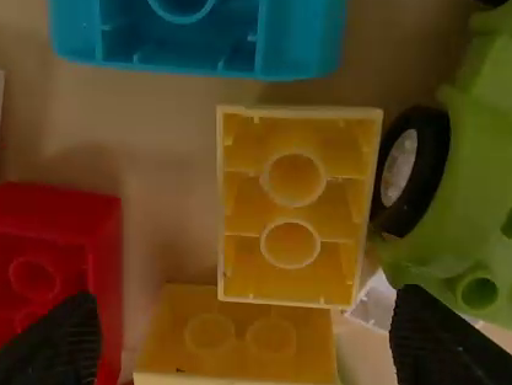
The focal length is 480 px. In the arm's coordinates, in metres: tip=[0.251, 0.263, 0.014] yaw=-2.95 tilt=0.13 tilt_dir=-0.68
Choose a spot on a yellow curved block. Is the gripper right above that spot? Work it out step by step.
Yellow curved block: at (237, 364)
Going straight down, the gripper lands at: (253, 266)
Offset right in the image ≈ -0.004 m
Offset up in the image ≈ -0.027 m
Image right, in the arm's axes = (cos(yaw), sin(yaw)) = (cos(-2.95), sin(-2.95)) = (-0.982, -0.190)
Image up, in the arm's axes = (-sin(yaw), cos(yaw)) = (0.190, -0.982)
Move = offset right · image right + offset up · image up = -0.004 · (-0.982, -0.190) + (-0.027) · (0.190, -0.982) = (-0.001, 0.027) m
Goal = tip + move = (0.251, 0.263) + (-0.001, 0.027) = (0.250, 0.290) m
Length of the move = √((-0.001)² + 0.027²) = 0.027 m
Lined up (within 0.02 m)? 0.027 ≥ 0.02, so no
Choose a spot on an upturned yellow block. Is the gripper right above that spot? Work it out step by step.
Upturned yellow block: at (290, 208)
Going straight down, the gripper lands at: (253, 266)
Offset right in the image ≈ 0.008 m
Offset up in the image ≈ 0.015 m
Image right, in the arm's axes = (cos(yaw), sin(yaw)) = (cos(-2.95), sin(-2.95)) = (-0.982, -0.190)
Image up, in the arm's axes = (-sin(yaw), cos(yaw)) = (0.190, -0.982)
Move = offset right · image right + offset up · image up = 0.008 · (-0.982, -0.190) + 0.015 · (0.190, -0.982) = (-0.005, -0.016) m
Goal = tip + move = (0.251, 0.263) + (-0.005, -0.016) = (0.246, 0.247) m
Length of the move = √((-0.005)² + (-0.016)²) = 0.017 m
Lined up (within 0.02 m)? 0.017 < 0.02, so yes
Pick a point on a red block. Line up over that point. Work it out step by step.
Red block: at (44, 266)
Going straight down, the gripper lands at: (253, 266)
Offset right in the image ≈ -0.050 m
Offset up in the image ≈ -0.002 m
Image right, in the arm's axes = (cos(yaw), sin(yaw)) = (cos(-2.95), sin(-2.95)) = (-0.982, -0.190)
Image up, in the arm's axes = (-sin(yaw), cos(yaw)) = (0.190, -0.982)
Move = offset right · image right + offset up · image up = -0.050 · (-0.982, -0.190) + (-0.002) · (0.190, -0.982) = (0.049, 0.011) m
Goal = tip + move = (0.251, 0.263) + (0.049, 0.011) = (0.300, 0.274) m
Length of the move = √(0.049² + 0.011²) = 0.050 m
Lined up before moving (within 0.02 m)? 0.050 ≥ 0.02, so no
